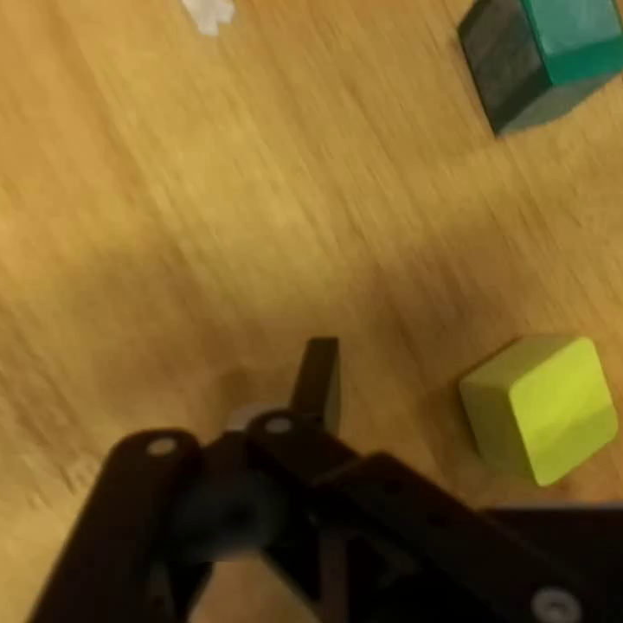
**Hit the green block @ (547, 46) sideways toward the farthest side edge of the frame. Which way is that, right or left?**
left

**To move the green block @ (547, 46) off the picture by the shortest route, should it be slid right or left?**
right

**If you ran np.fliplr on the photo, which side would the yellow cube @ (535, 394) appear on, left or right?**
left

